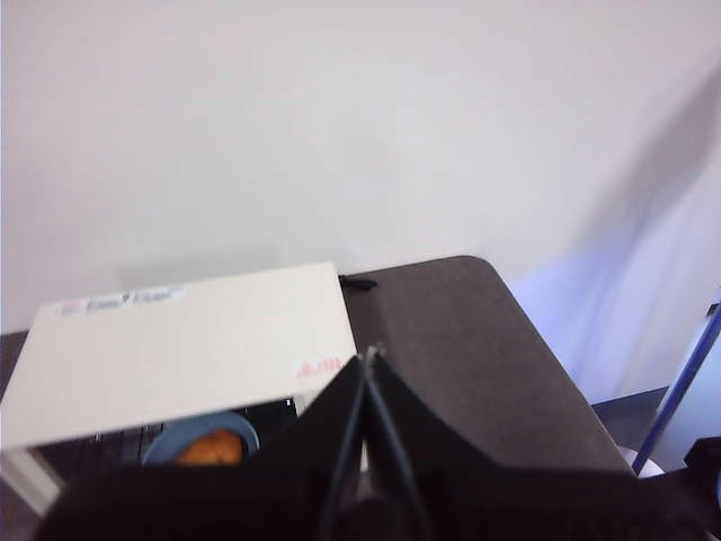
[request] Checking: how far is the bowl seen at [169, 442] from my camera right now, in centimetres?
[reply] That's 51.9 centimetres.
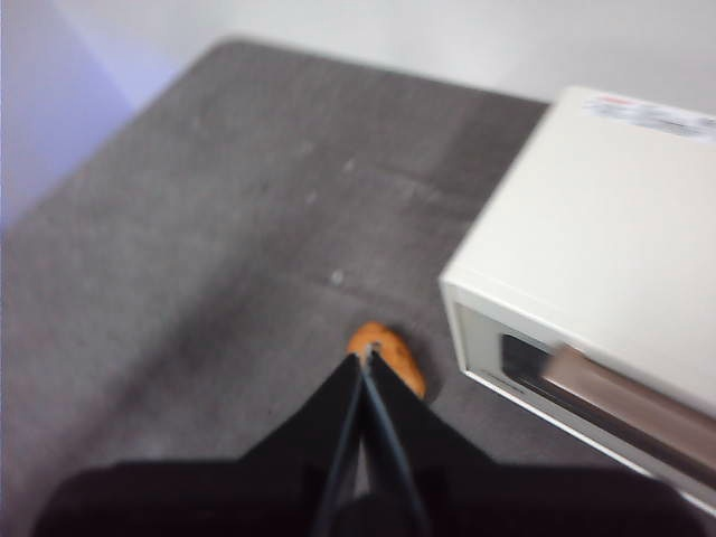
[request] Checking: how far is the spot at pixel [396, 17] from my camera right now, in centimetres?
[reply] That's 69.9 centimetres.
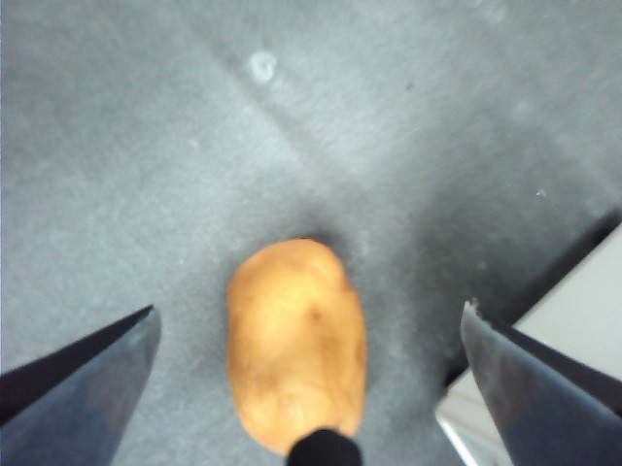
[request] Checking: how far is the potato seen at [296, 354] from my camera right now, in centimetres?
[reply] That's 16.2 centimetres.
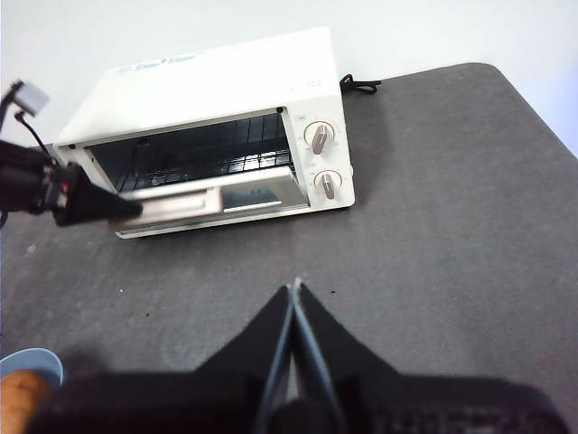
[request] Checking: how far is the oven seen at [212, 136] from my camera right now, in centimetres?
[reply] That's 57.3 centimetres.
